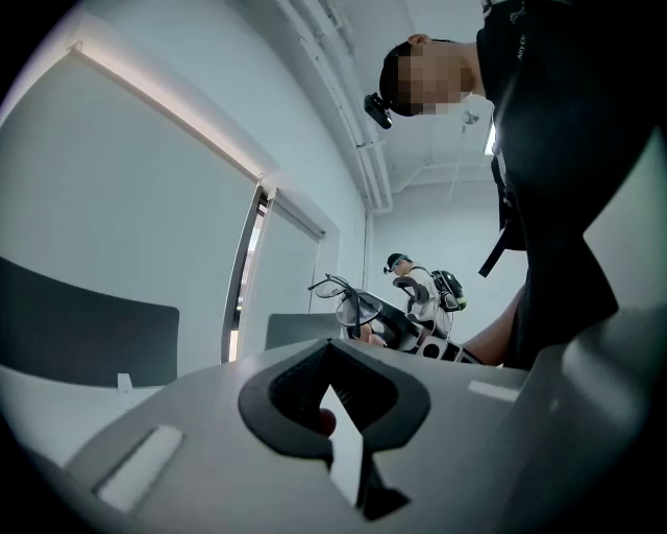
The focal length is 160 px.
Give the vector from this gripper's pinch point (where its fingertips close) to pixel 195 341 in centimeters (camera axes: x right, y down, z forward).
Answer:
(-60.4, 27.6, 40.7)

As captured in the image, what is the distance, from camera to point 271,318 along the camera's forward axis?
0.665m

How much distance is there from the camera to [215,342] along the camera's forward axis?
606 millimetres

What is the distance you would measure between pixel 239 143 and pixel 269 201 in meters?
0.423

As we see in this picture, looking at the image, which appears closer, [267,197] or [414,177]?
[267,197]

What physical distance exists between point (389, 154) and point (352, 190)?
1.159 meters

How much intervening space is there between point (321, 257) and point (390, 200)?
193.0cm

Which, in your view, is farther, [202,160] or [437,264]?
[437,264]

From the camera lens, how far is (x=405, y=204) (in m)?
2.858

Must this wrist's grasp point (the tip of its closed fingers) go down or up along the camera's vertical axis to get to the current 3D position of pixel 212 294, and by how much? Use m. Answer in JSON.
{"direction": "down", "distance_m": 0.078}

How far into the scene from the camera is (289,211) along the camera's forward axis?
115.0 cm

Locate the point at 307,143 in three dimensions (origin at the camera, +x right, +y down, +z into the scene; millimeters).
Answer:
(-193, -989, 1065)

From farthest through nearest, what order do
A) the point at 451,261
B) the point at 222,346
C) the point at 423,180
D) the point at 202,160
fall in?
the point at 423,180 → the point at 451,261 → the point at 222,346 → the point at 202,160

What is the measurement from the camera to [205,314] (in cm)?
58.0

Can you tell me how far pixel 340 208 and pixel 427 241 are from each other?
1909 millimetres

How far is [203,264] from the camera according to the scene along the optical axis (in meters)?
0.580

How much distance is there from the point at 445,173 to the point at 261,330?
155.32 inches

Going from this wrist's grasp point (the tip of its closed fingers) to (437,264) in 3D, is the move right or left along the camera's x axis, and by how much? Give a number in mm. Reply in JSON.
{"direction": "right", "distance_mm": 1821}

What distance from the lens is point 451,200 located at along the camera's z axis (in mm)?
2546

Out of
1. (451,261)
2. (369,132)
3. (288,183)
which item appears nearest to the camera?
(288,183)

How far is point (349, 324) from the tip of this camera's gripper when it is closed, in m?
0.069

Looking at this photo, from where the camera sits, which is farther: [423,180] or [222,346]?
[423,180]

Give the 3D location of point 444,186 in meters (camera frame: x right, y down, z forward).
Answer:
(2.350, -1.676, 2.656)

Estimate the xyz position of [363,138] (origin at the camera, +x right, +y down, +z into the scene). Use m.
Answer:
(0.376, -1.545, 1.564)

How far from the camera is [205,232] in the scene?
583 mm

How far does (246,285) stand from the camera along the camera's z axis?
0.879 meters

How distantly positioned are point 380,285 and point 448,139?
9.310ft
